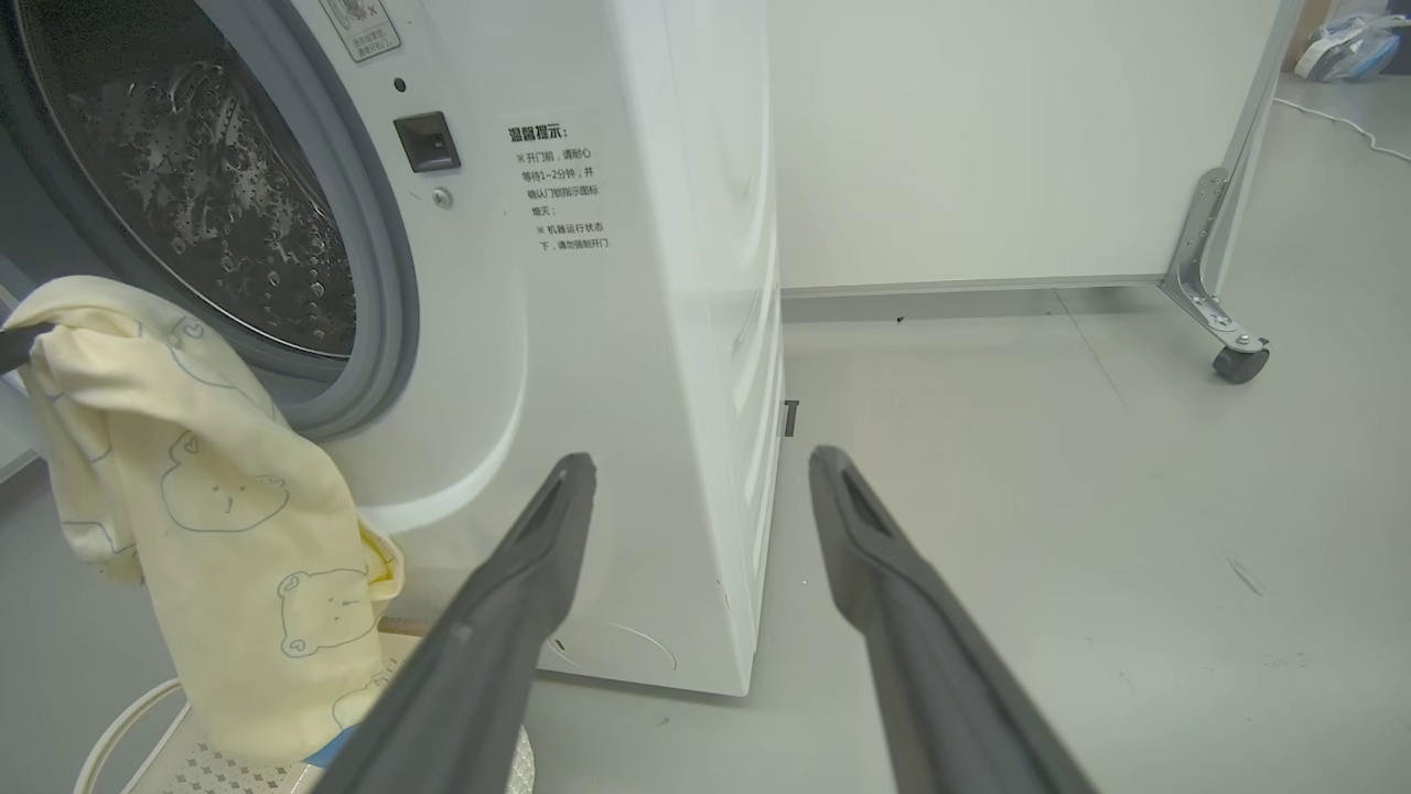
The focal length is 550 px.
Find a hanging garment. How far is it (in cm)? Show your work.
Position in the image: (211, 496)
Edge pixels: (105, 573), (297, 433)
Apparent size = √((297 - 105)² + (573 - 433)²) = 238 px
Real size ≈ 12.6 cm
Depth = focal length · real size / apparent size = 550 · 12.6 / 238 = 29.1 cm
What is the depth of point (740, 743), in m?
0.452
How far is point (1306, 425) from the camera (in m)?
0.630
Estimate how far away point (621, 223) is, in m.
0.205
